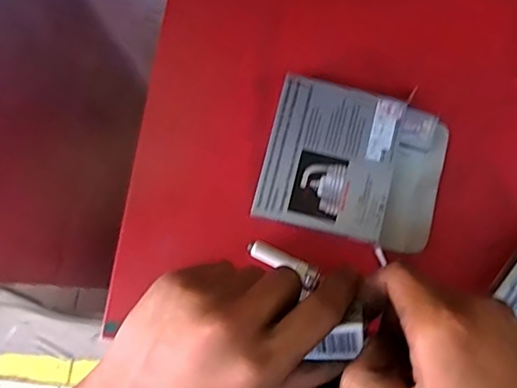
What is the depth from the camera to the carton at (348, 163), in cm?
37.0
